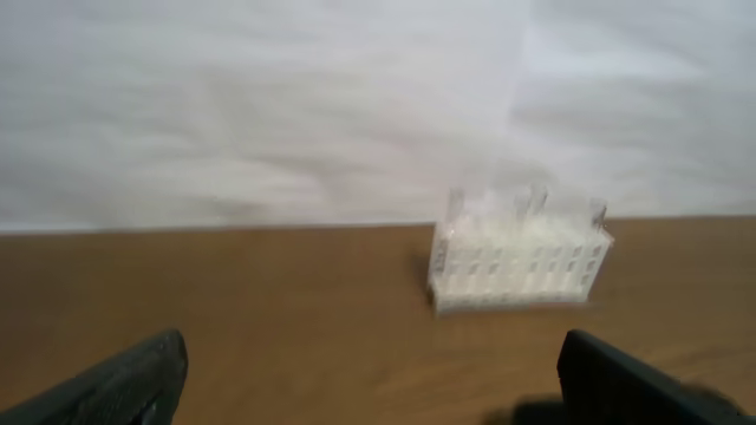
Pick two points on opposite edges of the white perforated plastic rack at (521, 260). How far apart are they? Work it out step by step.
True span ≈ 19.0 cm
Opposite edges: (433, 253), (612, 239)
Apparent span = √((612 - 433)² + (253 - 239)²) = 180 px
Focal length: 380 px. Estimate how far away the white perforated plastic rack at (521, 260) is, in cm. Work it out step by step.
Depth = focal length · true span / apparent span = 380 · 19.0 / 180 = 40.1 cm
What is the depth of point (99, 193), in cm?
50.8
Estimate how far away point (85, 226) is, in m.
0.53
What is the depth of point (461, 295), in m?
0.42
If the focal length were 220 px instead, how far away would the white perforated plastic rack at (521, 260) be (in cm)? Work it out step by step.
Depth = focal length · true span / apparent span = 220 · 19.0 / 180 = 23.2 cm
